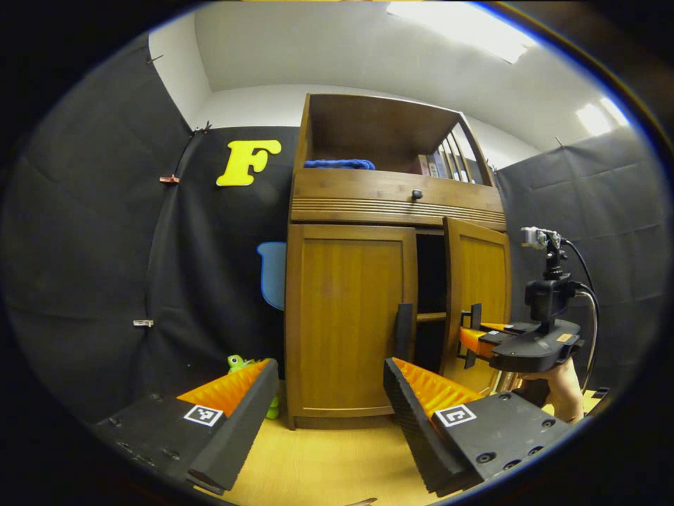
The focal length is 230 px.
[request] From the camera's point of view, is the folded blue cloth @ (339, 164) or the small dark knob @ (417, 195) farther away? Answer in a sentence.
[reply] Of the small dark knob @ (417, 195) and the folded blue cloth @ (339, 164), the one sitting further away is the folded blue cloth.
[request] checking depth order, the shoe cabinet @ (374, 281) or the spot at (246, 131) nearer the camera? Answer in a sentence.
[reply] The shoe cabinet @ (374, 281) and the spot at (246, 131) differ in depth, and the closer of them is the shoe cabinet @ (374, 281).
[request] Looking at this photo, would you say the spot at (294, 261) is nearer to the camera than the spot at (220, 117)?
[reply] Yep.
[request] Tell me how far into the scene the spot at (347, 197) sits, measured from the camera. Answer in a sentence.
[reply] The spot at (347, 197) has a depth from the camera of 49.9 cm.
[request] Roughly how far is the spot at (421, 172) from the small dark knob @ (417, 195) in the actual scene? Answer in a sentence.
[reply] Going straight from the spot at (421, 172) to the small dark knob @ (417, 195) covers 42.3 cm.
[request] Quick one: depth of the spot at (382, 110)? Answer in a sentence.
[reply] The picture puts the spot at (382, 110) at a depth of 70.1 cm.
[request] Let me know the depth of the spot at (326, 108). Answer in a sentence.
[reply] The estimated depth of the spot at (326, 108) from the camera is 70.5 cm.
